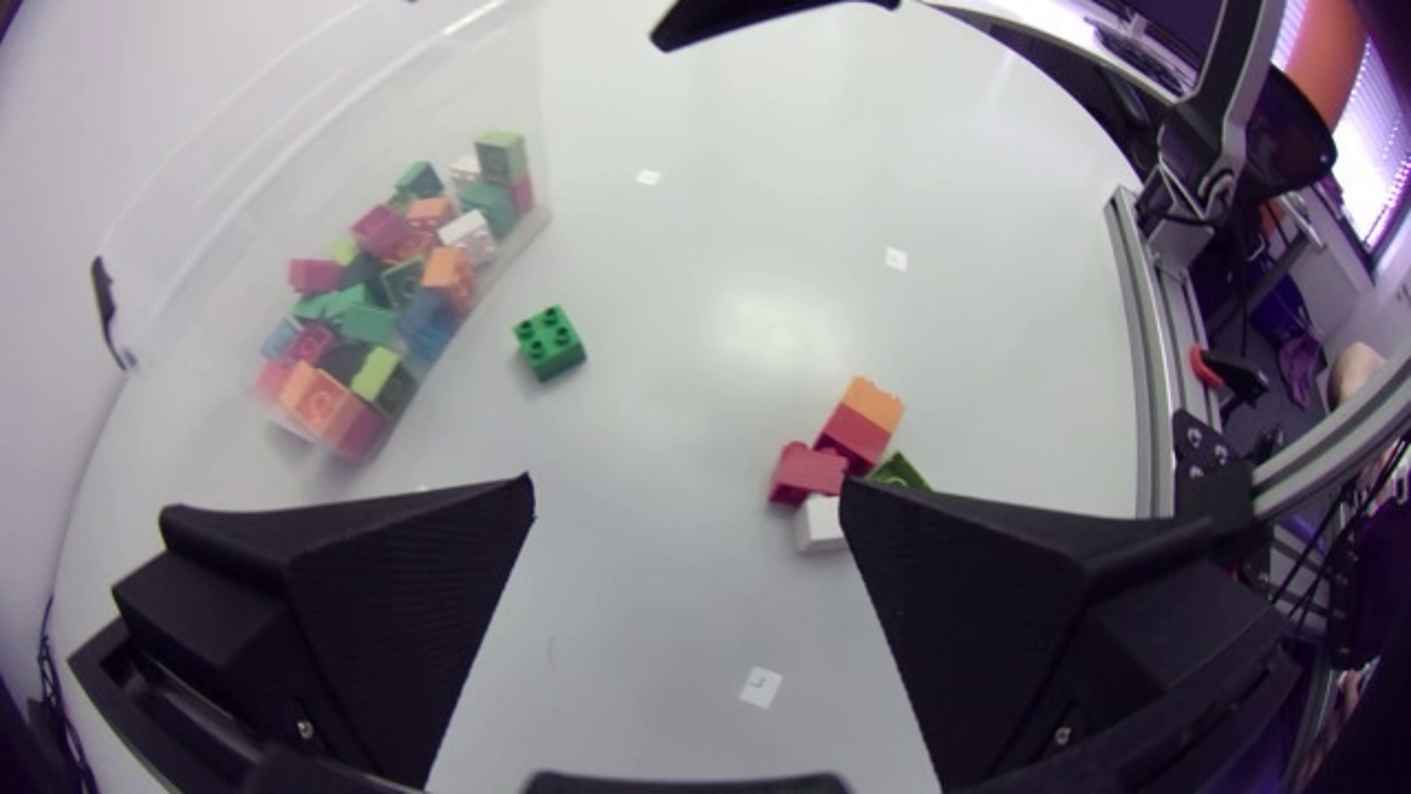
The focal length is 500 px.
Question: Tell me the width of the green brick at (547, 340) in the real world. Measure in mm.
Answer: ~32 millimeters

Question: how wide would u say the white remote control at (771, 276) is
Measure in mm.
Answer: not found

